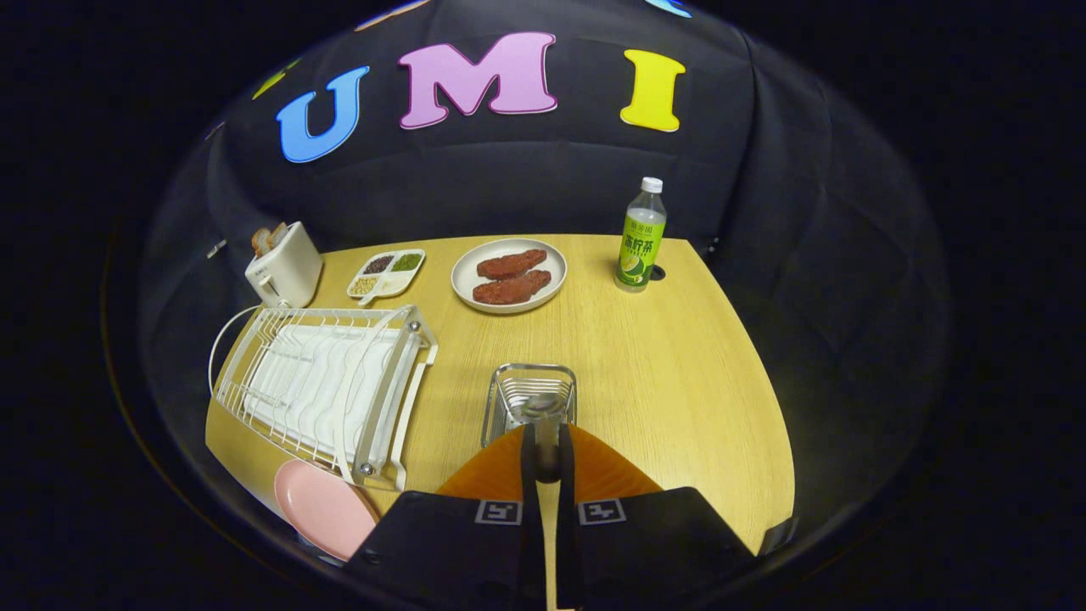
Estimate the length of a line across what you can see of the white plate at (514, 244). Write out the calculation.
True span: about 19.7 cm
Edges: (451, 276), (565, 276)
Span in pixels = 565 - 451 = 114 px
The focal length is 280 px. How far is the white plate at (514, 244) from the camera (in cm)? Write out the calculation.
Distance = focal length * true span / span in pixels = 280 * 19.7 / 114 = 48.4 cm
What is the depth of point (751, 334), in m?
0.727
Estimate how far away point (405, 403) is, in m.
0.292
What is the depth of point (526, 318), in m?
0.412
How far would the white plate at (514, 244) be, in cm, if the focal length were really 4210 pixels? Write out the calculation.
Distance = focal length * true span / span in pixels = 4210 * 19.7 / 114 = 727.5 cm
